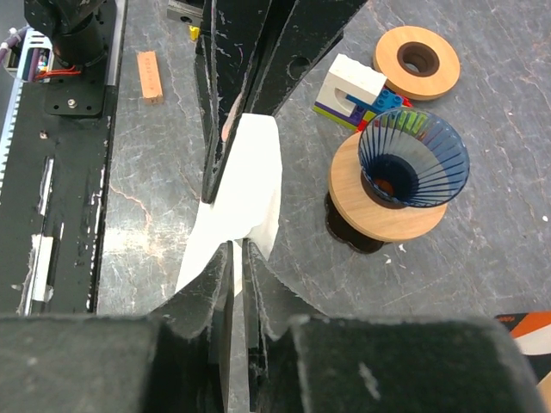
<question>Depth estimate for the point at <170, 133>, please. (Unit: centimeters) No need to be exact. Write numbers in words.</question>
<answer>Forty-six centimetres</answer>
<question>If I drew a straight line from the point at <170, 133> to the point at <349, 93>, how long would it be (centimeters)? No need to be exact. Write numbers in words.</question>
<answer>Twenty-three centimetres</answer>
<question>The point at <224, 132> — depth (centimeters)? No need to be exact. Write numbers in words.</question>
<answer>Sixteen centimetres</answer>
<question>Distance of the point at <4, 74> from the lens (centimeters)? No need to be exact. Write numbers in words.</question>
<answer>Forty-five centimetres</answer>
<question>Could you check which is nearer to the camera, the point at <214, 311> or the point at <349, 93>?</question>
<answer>The point at <214, 311></answer>
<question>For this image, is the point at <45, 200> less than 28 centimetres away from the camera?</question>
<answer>No</answer>
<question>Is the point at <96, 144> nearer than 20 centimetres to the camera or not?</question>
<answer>No</answer>
